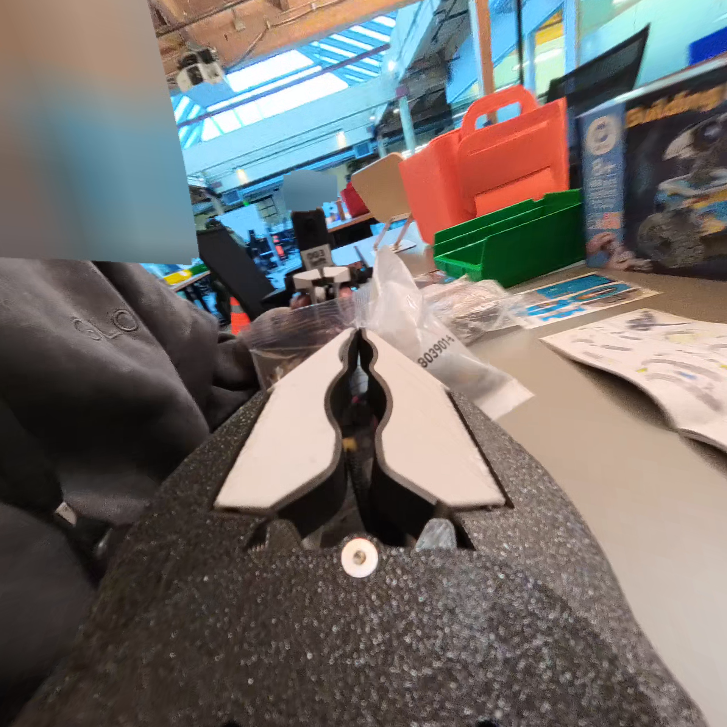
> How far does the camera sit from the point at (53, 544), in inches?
About 7.3 inches.
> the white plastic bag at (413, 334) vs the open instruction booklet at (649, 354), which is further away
The open instruction booklet.
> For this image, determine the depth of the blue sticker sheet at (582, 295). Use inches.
About 17.6 inches.
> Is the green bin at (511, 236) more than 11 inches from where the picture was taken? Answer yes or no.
Yes.
